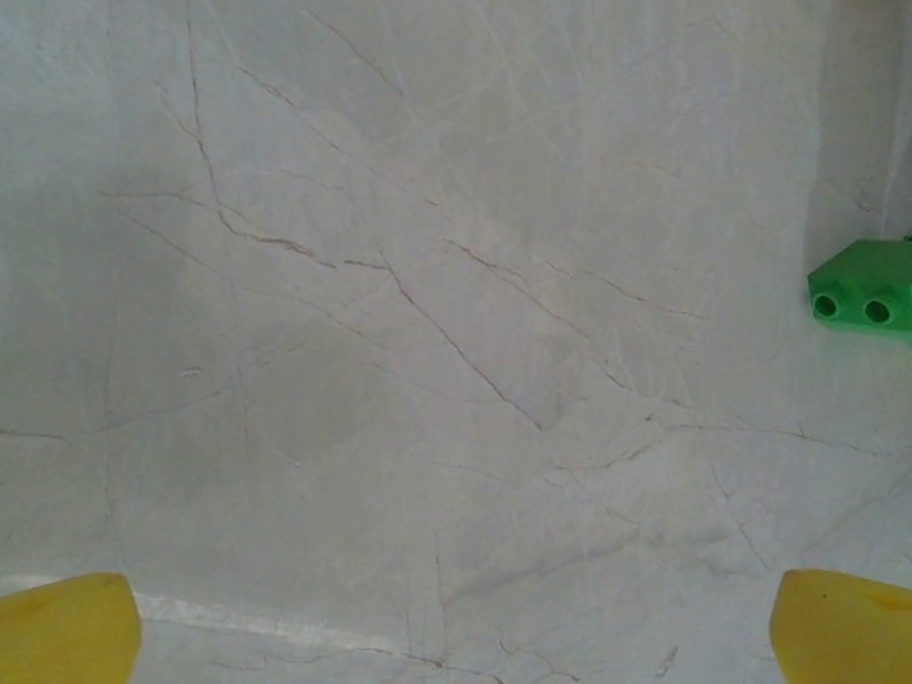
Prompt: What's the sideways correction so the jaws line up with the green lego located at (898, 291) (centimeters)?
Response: Right: 13.0 centimeters.

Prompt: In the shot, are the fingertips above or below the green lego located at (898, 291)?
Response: Below.

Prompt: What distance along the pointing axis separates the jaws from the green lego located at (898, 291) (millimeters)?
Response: Approx. 105 millimeters.

